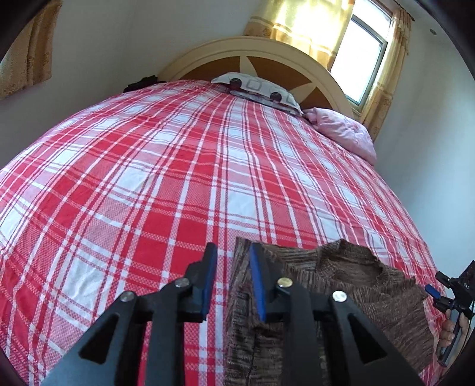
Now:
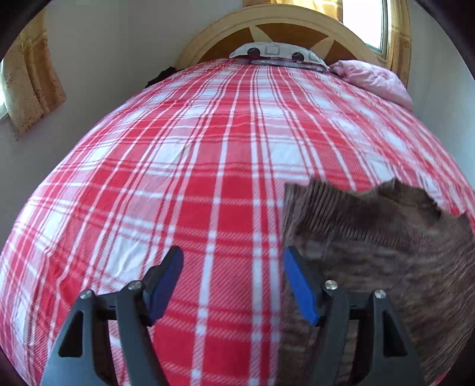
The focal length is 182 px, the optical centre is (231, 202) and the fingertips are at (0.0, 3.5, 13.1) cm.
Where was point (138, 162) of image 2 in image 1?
[101, 180]
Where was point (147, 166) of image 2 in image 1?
[110, 188]
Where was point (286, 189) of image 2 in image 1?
[237, 242]
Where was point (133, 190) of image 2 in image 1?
[93, 211]
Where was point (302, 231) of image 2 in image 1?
[246, 286]
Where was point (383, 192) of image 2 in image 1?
[327, 251]
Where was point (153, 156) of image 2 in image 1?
[117, 179]
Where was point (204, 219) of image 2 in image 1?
[158, 258]
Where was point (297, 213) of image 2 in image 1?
[245, 266]
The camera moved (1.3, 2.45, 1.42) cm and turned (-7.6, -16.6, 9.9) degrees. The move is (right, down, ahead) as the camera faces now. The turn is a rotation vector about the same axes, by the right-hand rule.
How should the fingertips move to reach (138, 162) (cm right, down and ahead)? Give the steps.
Same point in image 1: (101, 180)
Lens distortion: too large to triangulate
Depth ~ 24.1 cm
Right of the camera ~ -14.0 cm
Down from the camera ~ -6.0 cm
Offset = (right, down, depth) - fingertips = (-14.0, -6.0, 24.1) - (0.0, 3.5, 13.1) = (-14.0, -9.5, 11.0) cm
Between the fingers? no
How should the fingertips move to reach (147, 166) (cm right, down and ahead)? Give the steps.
Same point in image 1: (110, 188)
Lens distortion: too large to triangulate
Depth ~ 23.2 cm
Right of the camera ~ -11.8 cm
Down from the camera ~ -5.0 cm
Offset = (right, down, depth) - fingertips = (-11.8, -5.0, 23.2) - (0.0, 3.5, 13.1) = (-11.8, -8.5, 10.1) cm
Between the fingers? no
